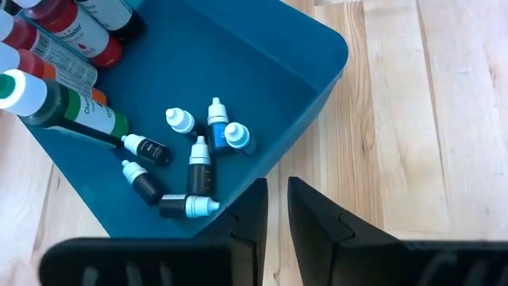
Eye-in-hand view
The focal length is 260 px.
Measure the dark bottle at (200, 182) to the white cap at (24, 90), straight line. 12.8 cm
